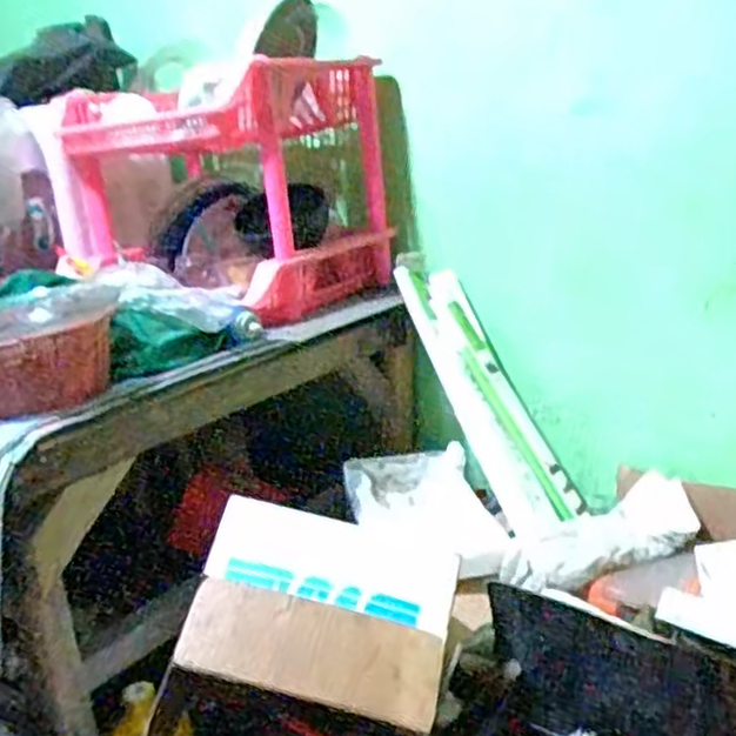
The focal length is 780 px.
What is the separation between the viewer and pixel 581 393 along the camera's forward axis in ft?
3.92

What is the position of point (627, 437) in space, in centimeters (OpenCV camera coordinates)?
(39.0, 10.5, 116.7)

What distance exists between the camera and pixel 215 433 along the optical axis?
102.4 centimetres

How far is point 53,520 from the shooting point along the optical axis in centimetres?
83.6

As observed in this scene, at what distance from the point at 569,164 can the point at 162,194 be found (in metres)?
0.74

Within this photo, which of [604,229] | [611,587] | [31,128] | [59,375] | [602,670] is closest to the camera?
[59,375]

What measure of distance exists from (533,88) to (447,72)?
0.13 m

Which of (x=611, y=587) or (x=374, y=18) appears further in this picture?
(x=374, y=18)

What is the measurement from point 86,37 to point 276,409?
0.74 meters

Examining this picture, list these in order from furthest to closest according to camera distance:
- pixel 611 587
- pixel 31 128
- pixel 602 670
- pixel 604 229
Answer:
1. pixel 31 128
2. pixel 604 229
3. pixel 611 587
4. pixel 602 670

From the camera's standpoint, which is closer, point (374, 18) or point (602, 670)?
point (602, 670)

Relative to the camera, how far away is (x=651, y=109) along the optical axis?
3.392 ft

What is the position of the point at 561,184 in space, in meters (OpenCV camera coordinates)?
(0.283, -0.269, 1.136)

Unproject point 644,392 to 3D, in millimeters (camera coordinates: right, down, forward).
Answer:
(406, 35, 1137)

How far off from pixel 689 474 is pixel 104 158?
102.6 cm

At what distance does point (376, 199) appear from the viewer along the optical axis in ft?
4.08

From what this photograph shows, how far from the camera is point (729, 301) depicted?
102.6cm

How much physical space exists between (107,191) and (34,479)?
636mm

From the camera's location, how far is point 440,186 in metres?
1.21

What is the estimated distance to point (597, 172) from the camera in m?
1.10

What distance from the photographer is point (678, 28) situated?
3.220ft

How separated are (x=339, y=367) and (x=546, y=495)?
0.36m
